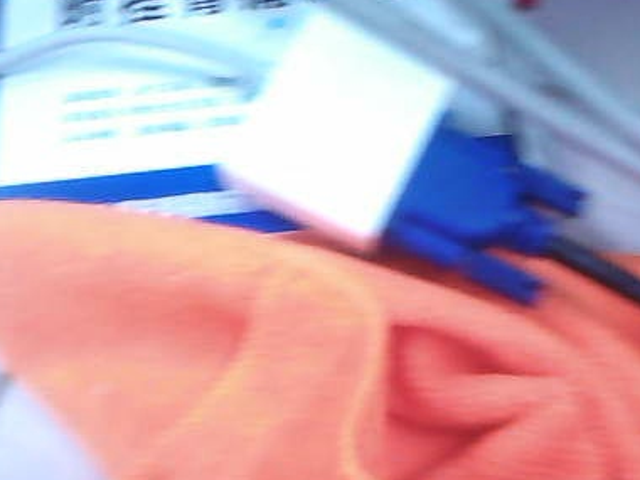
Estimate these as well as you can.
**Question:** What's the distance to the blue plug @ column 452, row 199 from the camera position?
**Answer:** Approximately 170 millimetres

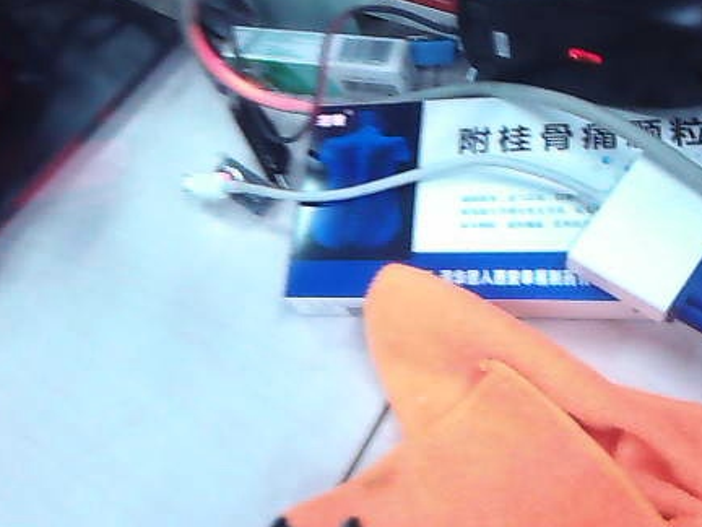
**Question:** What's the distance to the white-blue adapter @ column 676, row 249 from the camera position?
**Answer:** Approximately 259 millimetres

